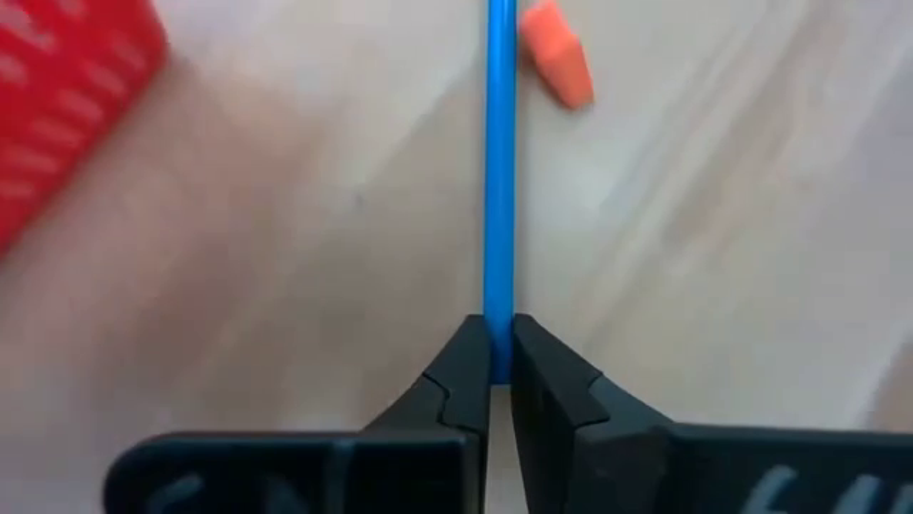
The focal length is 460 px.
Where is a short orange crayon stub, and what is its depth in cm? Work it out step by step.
Location: (557, 54)
Edges: (536, 66), (581, 44)
Size in the image = sqrt((581 - 536)^2 + (66 - 44)^2) = 50 px
True size ≈ 1.1 cm
Distance = focal length * true size / size in the image = 460 * 1.1 / 50 = 10.1 cm
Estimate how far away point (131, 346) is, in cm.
9.9
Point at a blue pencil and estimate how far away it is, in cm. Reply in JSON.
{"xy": [500, 172], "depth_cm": 10.1}
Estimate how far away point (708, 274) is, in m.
0.11
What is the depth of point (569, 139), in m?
0.11
